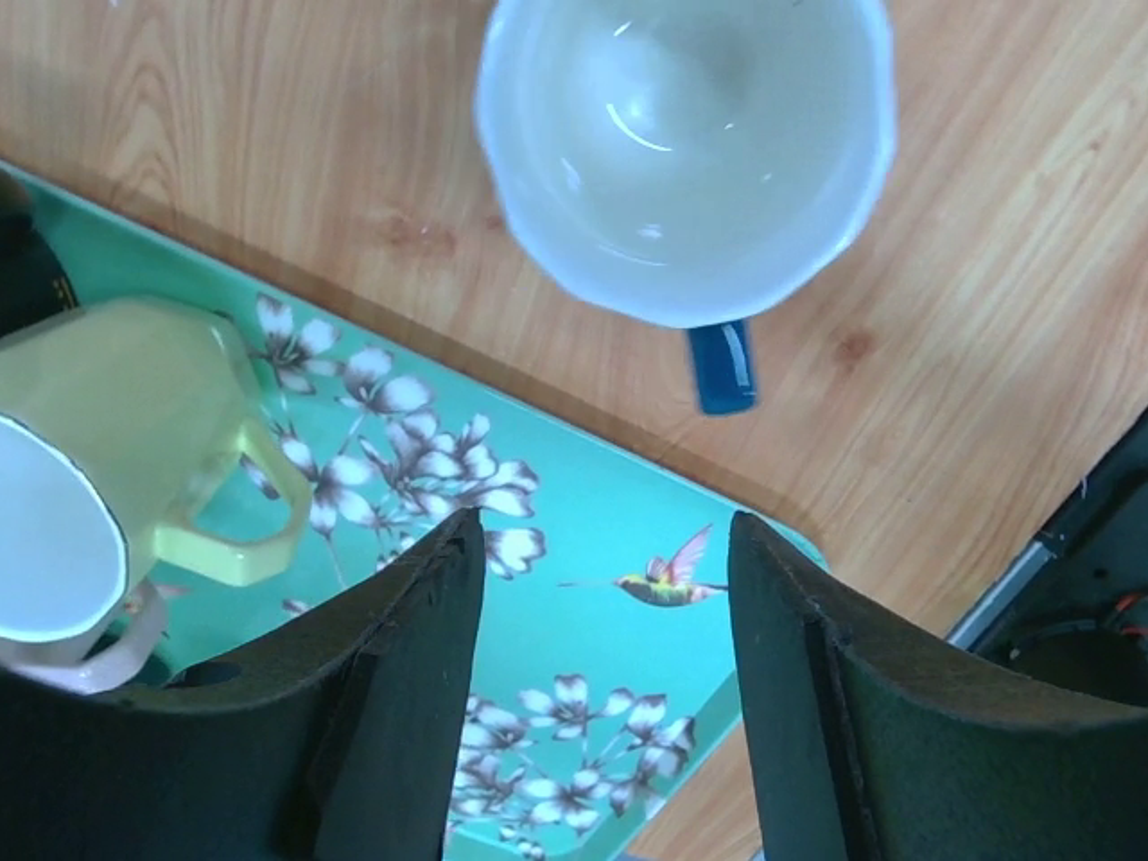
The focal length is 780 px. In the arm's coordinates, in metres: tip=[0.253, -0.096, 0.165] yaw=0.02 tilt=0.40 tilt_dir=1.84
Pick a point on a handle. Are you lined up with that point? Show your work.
Handle: pixel (734, 399)
Where the gripper would land: (651, 280)
Error right in the image ≈ 0.026 m
Error up in the image ≈ 0.001 m
Image right, in the arm's axes = (cos(yaw), sin(yaw)) = (cos(0.02), sin(0.02)) = (1.000, 0.020)
Image up, in the arm's axes = (-sin(yaw), cos(yaw)) = (-0.020, 1.000)
Move = error right × image right + error up × image up = 0.026 × (1.000, 0.020) + 0.001 × (-0.020, 1.000) = (0.026, 0.002) m
New position = tip + move = (0.253, -0.096) + (0.026, 0.002) = (0.279, -0.094) m
Distance to move = √(0.026² + 0.002²) = 0.026 m
Lined up (within 0.02 m)? 0.026 ≥ 0.02, so no
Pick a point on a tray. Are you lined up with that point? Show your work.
Tray: pixel (601, 704)
Where the gripper would land: (651, 280)
Error right in the image ≈ -0.015 m
Error up in the image ≈ -0.225 m
Image right, in the arm's axes = (cos(yaw), sin(yaw)) = (cos(0.02), sin(0.02)) = (1.000, 0.020)
Image up, in the arm's axes = (-sin(yaw), cos(yaw)) = (-0.020, 1.000)
Move = error right × image right + error up × image up = -0.015 × (1.000, 0.020) + (-0.225) × (-0.020, 1.000) = (-0.010, -0.225) m
New position = tip + move = (0.253, -0.096) + (-0.010, -0.225) = (0.243, -0.321) m
Distance to move = √((-0.010)² + (-0.225)²) = 0.225 m
Lined up (within 0.02 m)? 0.225 ≥ 0.02, so no
